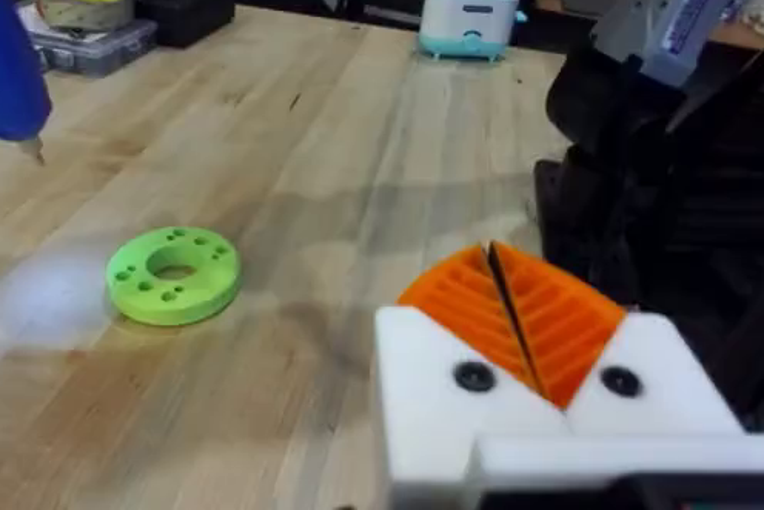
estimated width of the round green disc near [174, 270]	8.6 cm.
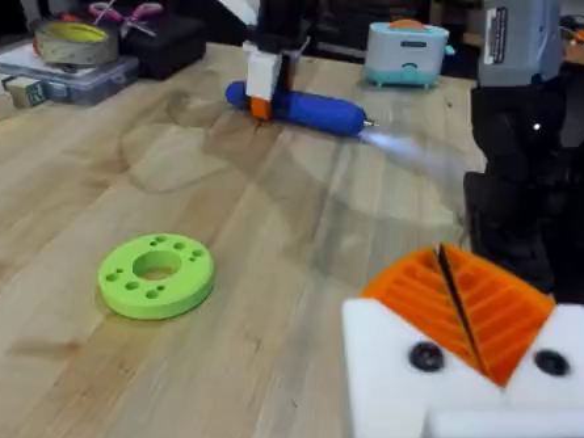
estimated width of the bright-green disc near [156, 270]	8.6 cm.
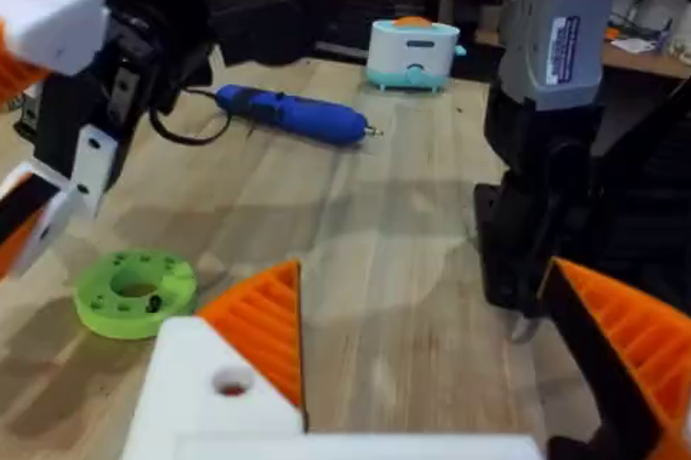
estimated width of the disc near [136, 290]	8.5 cm.
